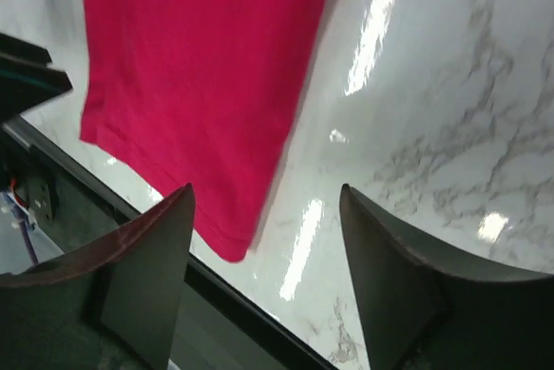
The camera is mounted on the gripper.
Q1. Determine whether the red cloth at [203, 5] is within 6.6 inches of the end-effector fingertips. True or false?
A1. true

